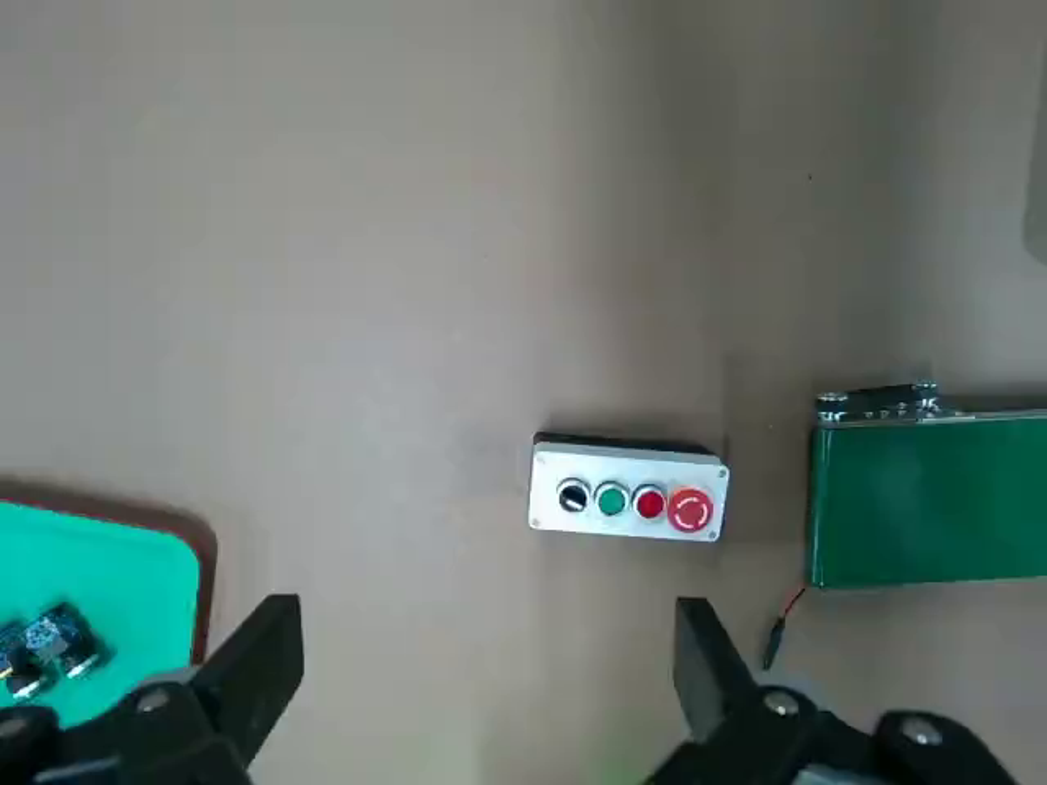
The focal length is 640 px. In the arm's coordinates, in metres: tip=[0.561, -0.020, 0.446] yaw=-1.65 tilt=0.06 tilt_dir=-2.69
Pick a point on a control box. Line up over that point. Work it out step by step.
Control box: pixel (629, 489)
Where the gripper would land: (511, 370)
Offset right in the picture ≈ 0.102 m
Offset up in the picture ≈ -0.094 m
Picture right, in the arm's axes = (cos(yaw), sin(yaw)) = (cos(-1.65), sin(-1.65)) = (-0.079, -0.997)
Picture up, in the arm's axes = (-sin(yaw), cos(yaw)) = (0.997, -0.079)
Move = offset right × picture right + offset up × picture up = 0.102 × (-0.079, -0.997) + (-0.094) × (0.997, -0.079) = (-0.102, -0.094) m
New position = tip + move = (0.561, -0.020) + (-0.102, -0.094) = (0.459, -0.114) m
Length of the move = √((-0.102)² + (-0.094)²) = 0.139 m
Lined up before the move (within 0.02 m)? 0.139 ≥ 0.02, so no
